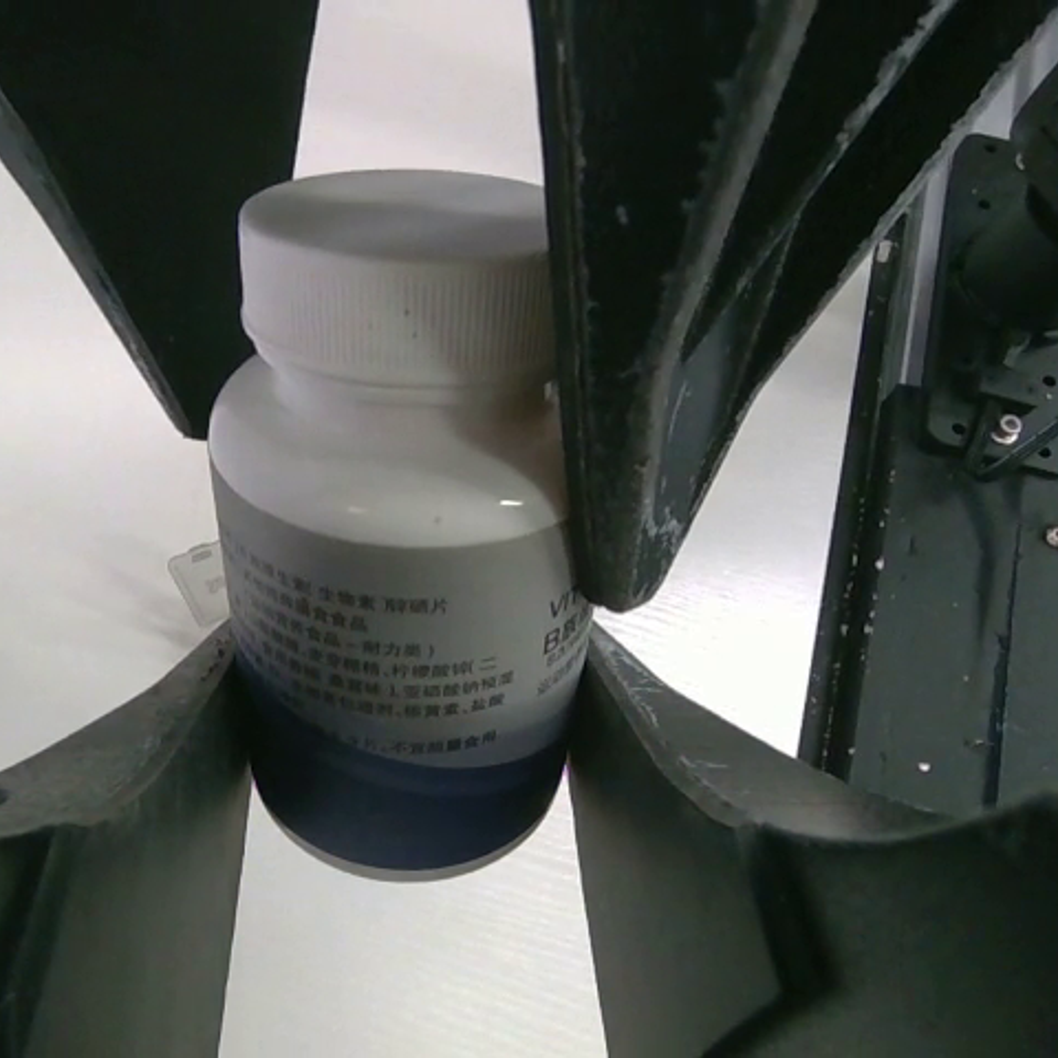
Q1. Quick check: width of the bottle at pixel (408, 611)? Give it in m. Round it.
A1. 0.04 m

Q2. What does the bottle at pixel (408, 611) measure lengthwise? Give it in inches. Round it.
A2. 4 in

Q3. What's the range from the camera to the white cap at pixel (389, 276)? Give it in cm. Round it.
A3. 8 cm

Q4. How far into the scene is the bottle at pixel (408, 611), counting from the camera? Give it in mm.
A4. 96 mm

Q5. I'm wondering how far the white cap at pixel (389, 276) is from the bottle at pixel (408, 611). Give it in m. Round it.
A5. 0.04 m

